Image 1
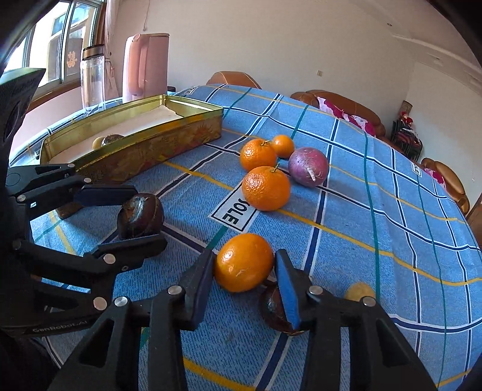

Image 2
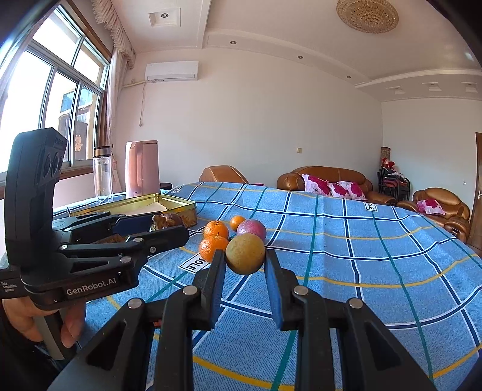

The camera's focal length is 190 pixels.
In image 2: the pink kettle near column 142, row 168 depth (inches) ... 21.2
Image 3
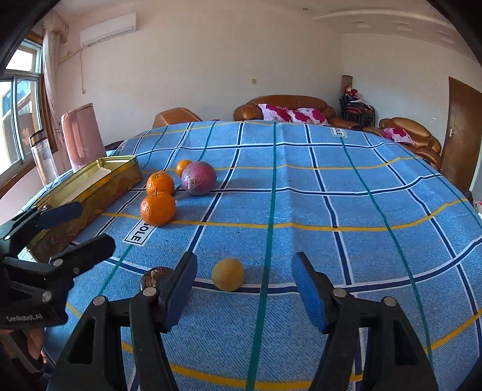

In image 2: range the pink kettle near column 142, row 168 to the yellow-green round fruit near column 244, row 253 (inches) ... 22.3
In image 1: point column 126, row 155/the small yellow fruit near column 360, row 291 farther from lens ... point column 126, row 155
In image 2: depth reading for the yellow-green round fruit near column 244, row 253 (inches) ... 4.3
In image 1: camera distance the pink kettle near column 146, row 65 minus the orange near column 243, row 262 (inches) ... 8.0
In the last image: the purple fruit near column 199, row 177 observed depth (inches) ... 9.5
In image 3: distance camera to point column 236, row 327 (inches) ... 4.5
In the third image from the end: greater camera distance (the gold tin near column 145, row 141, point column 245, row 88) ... point column 245, row 88
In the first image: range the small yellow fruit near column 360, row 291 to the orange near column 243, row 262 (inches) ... 3.6
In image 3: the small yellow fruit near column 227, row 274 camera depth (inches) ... 5.3
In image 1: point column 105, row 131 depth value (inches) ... 10.4
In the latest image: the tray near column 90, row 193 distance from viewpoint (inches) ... 8.8
